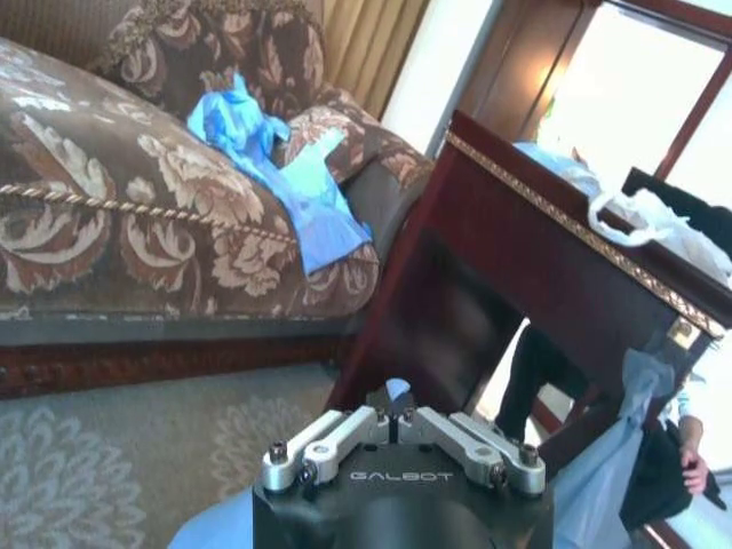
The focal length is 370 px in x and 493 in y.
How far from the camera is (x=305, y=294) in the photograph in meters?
1.029

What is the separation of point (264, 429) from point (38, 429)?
504 mm

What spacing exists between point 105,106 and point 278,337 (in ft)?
2.048

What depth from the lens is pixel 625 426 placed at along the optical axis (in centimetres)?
48.5

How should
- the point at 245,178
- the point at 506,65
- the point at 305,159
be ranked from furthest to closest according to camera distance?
1. the point at 506,65
2. the point at 305,159
3. the point at 245,178

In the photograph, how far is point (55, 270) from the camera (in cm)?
58.2

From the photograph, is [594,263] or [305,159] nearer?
[594,263]

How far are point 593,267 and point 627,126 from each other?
2822 mm

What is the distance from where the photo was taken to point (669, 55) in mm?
2591

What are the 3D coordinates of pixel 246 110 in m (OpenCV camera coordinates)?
(-0.407, -0.409, 1.215)

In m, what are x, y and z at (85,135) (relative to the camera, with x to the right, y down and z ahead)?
(-0.487, -0.181, 0.630)

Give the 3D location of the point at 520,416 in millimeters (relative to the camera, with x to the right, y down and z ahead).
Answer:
(793, 554, 1962)

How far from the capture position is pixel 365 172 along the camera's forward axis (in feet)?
4.613

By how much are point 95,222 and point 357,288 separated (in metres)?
0.741

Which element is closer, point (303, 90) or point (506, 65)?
point (303, 90)

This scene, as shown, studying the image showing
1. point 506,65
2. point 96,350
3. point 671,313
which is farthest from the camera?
point 506,65

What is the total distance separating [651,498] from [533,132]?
7.339ft

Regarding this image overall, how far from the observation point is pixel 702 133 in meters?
2.470

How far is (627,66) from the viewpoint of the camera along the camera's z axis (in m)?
2.747

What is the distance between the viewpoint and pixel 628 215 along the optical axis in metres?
0.545

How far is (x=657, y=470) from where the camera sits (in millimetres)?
1406

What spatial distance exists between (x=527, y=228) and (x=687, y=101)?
2.820 metres

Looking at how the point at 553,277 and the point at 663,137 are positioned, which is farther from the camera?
the point at 663,137
